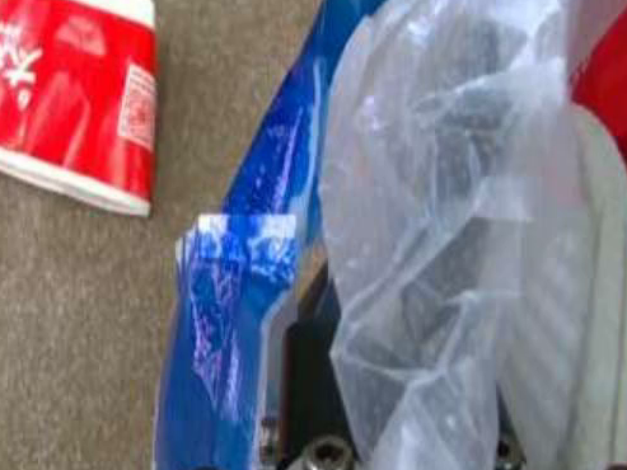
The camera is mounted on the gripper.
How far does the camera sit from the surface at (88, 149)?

38.6 centimetres

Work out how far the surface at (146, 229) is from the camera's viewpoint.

40.8 centimetres

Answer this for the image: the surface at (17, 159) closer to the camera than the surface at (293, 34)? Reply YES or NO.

YES

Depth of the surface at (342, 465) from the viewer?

9.6 centimetres

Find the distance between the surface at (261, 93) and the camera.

46.2 centimetres

